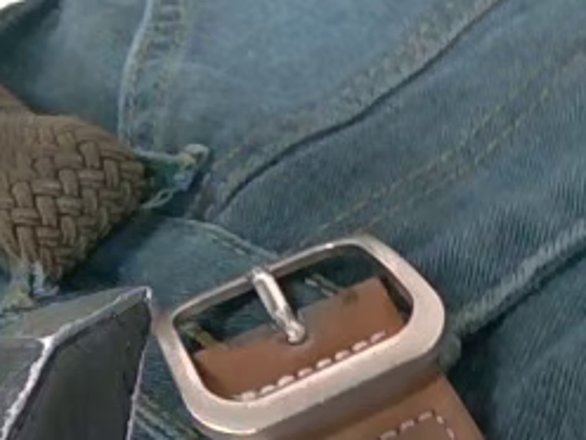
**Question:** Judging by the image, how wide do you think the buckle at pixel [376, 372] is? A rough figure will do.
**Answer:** It's about 4 cm across.

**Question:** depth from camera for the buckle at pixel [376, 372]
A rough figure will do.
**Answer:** Approximately 14 cm.

